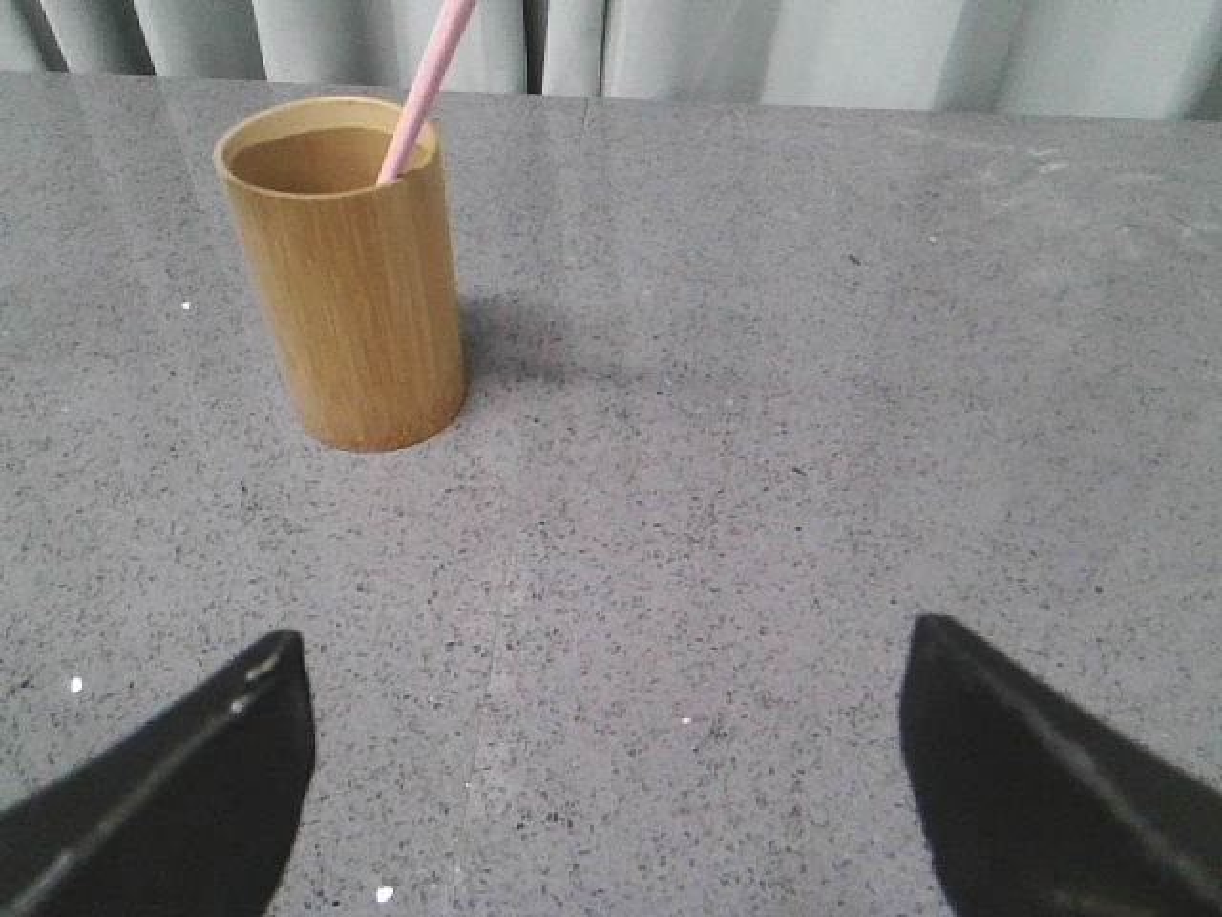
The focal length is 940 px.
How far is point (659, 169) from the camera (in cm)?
60.7
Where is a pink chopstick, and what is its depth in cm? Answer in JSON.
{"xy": [413, 113], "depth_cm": 31.8}
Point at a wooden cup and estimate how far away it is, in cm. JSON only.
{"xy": [350, 258], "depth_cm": 34.5}
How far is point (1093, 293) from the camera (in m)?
0.518
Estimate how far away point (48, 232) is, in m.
0.542
